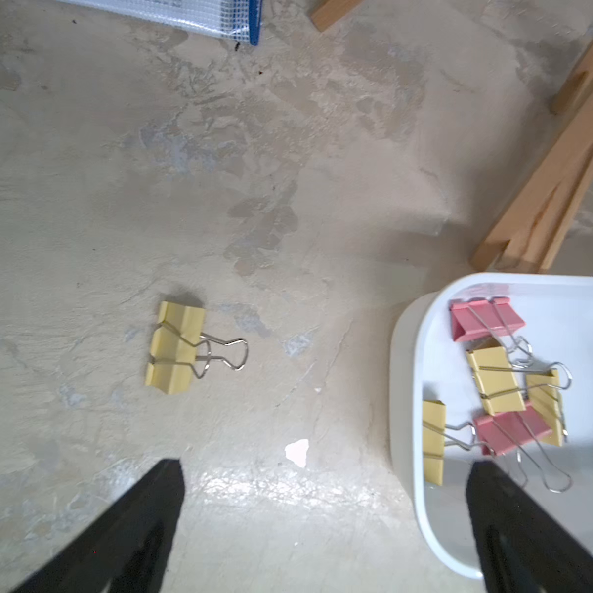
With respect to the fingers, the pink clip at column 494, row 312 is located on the right.
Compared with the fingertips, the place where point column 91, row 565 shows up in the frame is lower.
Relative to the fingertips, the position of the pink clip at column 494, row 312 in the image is higher.
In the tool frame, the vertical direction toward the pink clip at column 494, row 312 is down.
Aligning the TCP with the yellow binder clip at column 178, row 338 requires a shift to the left.
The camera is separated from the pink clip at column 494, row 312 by 0.256 m.
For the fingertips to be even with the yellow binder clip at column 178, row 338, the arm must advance 0.105 m.
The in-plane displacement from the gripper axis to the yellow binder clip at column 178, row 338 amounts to 0.092 m left and 0.029 m down.
